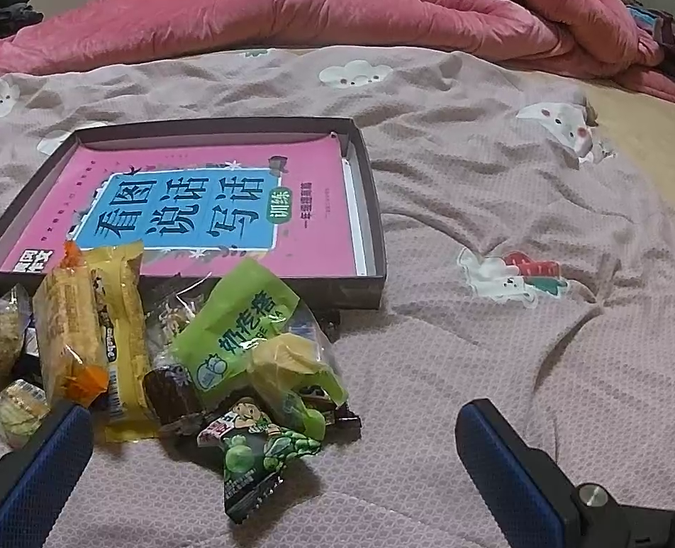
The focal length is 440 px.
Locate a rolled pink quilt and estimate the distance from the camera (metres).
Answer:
[352, 3], 0.726 metres

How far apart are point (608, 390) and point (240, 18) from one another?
0.80 meters

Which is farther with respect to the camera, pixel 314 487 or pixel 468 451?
pixel 314 487

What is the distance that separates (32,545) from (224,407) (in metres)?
0.15

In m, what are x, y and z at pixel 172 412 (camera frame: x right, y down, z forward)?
(-0.077, 0.067, 0.189)

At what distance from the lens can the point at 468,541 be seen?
17.0cm

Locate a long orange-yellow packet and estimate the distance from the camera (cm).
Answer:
[93, 320], 20.0 cm

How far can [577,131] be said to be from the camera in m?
0.46

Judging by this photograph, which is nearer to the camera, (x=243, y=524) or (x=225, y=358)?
(x=243, y=524)

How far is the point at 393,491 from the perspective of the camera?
0.618 ft

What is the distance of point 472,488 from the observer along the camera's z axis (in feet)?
0.62

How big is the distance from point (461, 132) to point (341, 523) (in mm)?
396

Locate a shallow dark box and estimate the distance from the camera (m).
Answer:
(374, 207), 0.315 m

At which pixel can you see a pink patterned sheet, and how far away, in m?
[493,361], 0.248 m

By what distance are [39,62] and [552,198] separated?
0.84 metres

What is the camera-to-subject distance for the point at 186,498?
0.18m

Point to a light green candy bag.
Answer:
(239, 329)

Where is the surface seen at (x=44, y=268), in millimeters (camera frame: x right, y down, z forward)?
(-224, -5, 281)

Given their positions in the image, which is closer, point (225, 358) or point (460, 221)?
point (225, 358)

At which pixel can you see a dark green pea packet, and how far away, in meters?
(258,447), 0.175 meters

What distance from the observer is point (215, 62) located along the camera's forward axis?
22.26 inches

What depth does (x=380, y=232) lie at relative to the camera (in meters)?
0.29

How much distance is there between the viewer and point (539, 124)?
1.428 ft
